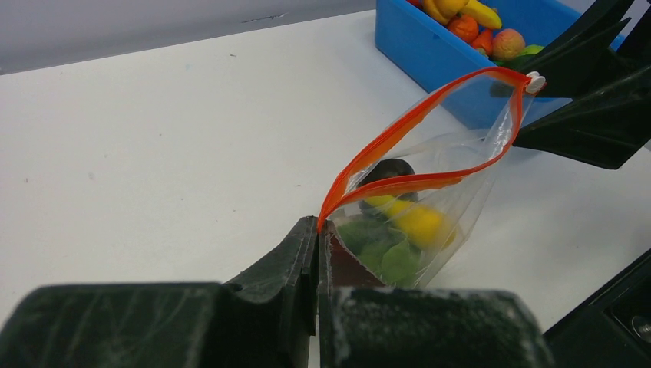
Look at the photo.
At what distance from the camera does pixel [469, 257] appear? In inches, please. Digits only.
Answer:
16.6
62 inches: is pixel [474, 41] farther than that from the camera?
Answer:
No.
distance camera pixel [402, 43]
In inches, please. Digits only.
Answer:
23.6
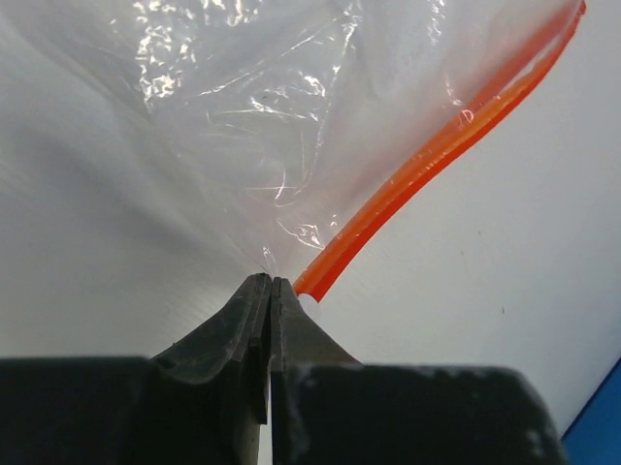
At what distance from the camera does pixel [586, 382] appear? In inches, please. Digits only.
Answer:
19.7
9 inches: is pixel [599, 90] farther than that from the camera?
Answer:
Yes.
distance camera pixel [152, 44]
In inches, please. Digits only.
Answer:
5.5
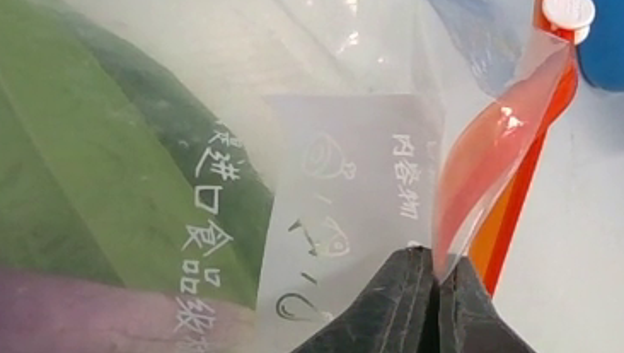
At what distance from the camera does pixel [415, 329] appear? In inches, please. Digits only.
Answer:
4.2
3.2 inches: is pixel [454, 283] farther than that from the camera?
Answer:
Yes.
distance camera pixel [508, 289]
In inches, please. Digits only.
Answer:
17.1
